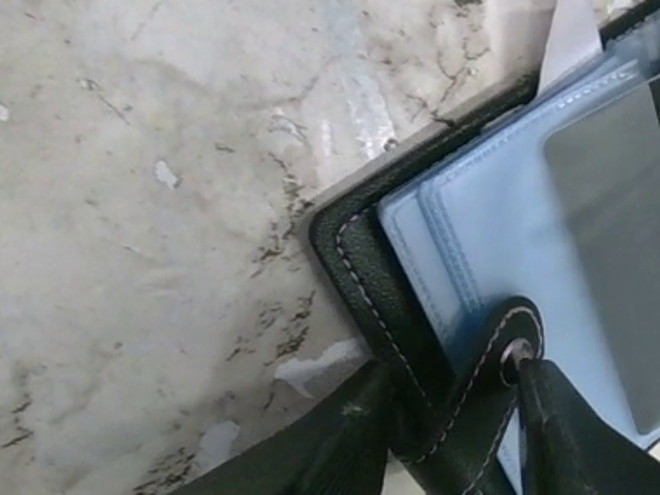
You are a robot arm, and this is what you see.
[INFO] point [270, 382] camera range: 14.4 cm
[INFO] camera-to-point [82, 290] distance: 12.8 cm
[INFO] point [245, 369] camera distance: 14.1 cm
